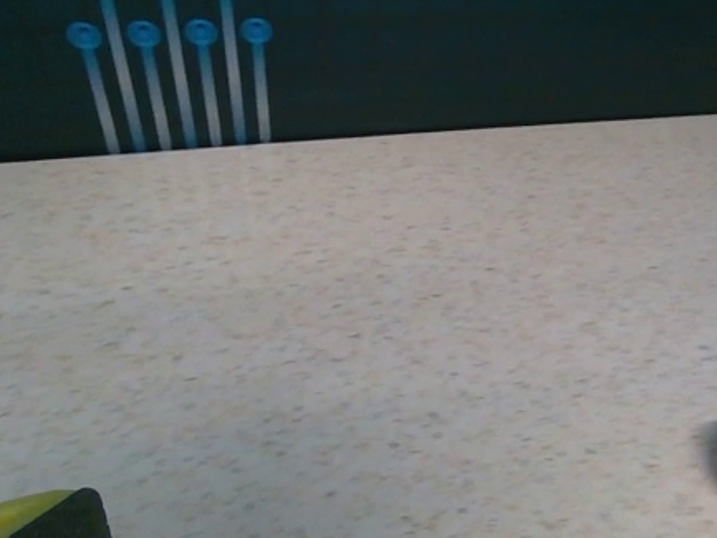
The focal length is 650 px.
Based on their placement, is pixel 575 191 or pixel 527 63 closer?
pixel 575 191

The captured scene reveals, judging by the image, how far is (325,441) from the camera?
0.311 m

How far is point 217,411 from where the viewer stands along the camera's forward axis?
0.323 m

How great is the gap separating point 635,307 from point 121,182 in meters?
0.353

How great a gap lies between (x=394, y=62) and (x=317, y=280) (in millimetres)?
194

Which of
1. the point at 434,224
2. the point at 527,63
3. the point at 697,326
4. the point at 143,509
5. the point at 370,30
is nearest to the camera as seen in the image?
the point at 143,509

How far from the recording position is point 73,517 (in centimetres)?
8.8

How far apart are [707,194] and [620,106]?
0.389 feet

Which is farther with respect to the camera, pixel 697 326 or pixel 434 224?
pixel 434 224

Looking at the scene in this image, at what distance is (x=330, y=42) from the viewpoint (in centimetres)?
46.9

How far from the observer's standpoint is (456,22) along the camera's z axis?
1.563 feet

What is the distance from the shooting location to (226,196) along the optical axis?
0.456 metres

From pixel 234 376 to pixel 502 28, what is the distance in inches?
12.94

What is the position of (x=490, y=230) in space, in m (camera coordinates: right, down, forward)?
(0.090, -0.026, 0.435)

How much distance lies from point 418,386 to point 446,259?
106 mm

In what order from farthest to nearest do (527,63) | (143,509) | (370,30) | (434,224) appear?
1. (527,63)
2. (370,30)
3. (434,224)
4. (143,509)

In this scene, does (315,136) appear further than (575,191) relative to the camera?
Yes

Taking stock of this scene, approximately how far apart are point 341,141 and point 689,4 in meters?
0.298

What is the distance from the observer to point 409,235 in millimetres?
429

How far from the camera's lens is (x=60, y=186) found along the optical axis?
45.8cm

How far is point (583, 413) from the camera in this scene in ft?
1.066

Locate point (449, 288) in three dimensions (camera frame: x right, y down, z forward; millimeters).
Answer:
(56, 12, 392)

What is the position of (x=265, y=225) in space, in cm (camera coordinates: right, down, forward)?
(-6.0, -2.8, 43.3)
